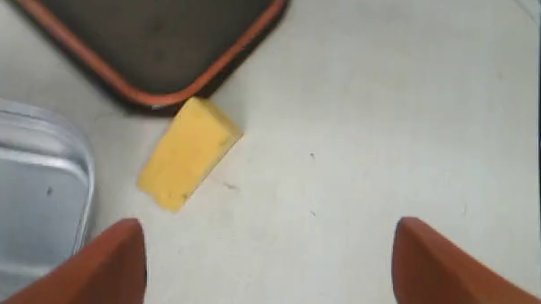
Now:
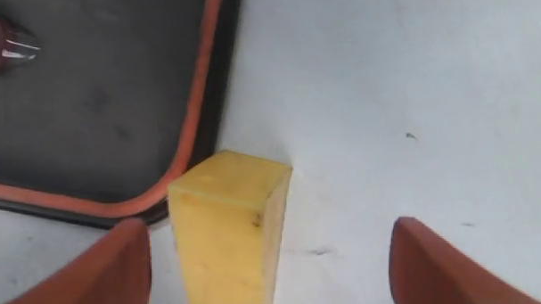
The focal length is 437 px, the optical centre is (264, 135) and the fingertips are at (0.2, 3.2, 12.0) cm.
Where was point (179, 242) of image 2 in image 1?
[170, 132]
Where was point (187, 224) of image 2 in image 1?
[183, 125]
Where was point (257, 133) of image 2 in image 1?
[236, 104]
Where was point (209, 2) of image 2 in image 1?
[257, 21]
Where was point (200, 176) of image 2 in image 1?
[205, 106]
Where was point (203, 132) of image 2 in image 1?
[209, 85]
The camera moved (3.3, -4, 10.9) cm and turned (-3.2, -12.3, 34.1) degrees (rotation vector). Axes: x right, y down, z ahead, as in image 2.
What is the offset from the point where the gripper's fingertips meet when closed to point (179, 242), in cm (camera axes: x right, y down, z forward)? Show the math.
Same point in image 1: (170, 132)
Lens distortion: small
With the camera's turn undone = (170, 132) rotated by (3.2, 12.3, -34.1) degrees = (267, 134)
Disparity in y = 134 - 242 = -108 px
Pixels from centre = 134 - 135 = -1 px
Depth = (focal length * move down - pixels from centre * move ahead) / disparity = (437 * (-4) - (-1) * 10.9) / (-108) = (-1748 - (-10.9)) / (-108) = -1737.1 / (-108) = 16.1 cm
Right of the camera = (x - centre x) * depth / focal length = (179 - 264) * 16.1 / 437 = -3.1 cm
Down from the camera = (y - centre y) * depth / focal length = (242 - 135) * 16.1 / 437 = 3.9 cm
From the fingertips = (right, down, depth) - fingertips = (-3.1, 3.9, 16.1) - (0.2, 3.2, 12.0) = (-3.3, 0.7, 4.1) cm
Would the fingertips close on that exact spot? no
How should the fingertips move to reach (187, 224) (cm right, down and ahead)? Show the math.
Same point in image 1: (183, 125)
Lens distortion: small
With the camera's turn undone = (183, 125) rotated by (3.2, 12.3, -34.1) degrees = (274, 122)
Disparity in y = 122 - 224 = -102 px
Pixels from centre = 122 - 135 = -13 px
Depth = (focal length * move down - pixels from centre * move ahead) / disparity = (437 * (-4) - (-13) * 10.9) / (-102) = (-1748 - (-141.7)) / (-102) = -1606.3 / (-102) = 15.7 cm
Right of the camera = (x - centre x) * depth / focal length = (187 - 264) * 15.7 / 437 = -2.8 cm
Down from the camera = (y - centre y) * depth / focal length = (224 - 135) * 15.7 / 437 = 3.2 cm
From the fingertips = (right, down, depth) - fingertips = (-2.8, 3.2, 15.7) - (0.2, 3.2, 12.0) = (-3.0, 0.0, 3.7) cm
Would the fingertips close on that exact spot? no
